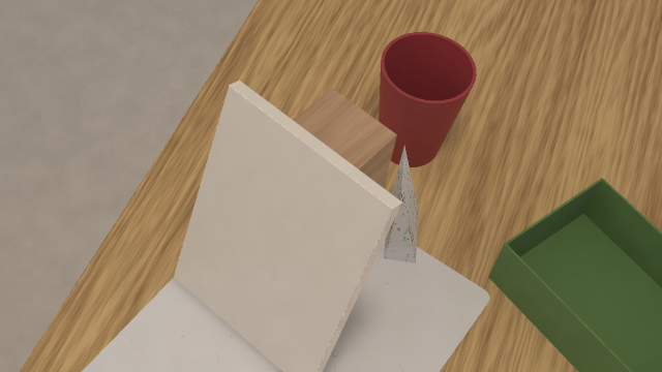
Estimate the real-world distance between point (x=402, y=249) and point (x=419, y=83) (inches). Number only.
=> 6.5
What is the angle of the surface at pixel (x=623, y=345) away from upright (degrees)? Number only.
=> 90
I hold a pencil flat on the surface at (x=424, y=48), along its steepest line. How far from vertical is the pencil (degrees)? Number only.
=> 7
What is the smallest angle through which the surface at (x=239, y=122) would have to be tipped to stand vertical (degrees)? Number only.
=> 17
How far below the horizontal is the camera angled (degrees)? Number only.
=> 54
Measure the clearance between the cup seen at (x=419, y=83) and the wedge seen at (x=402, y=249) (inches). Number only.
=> 1.6
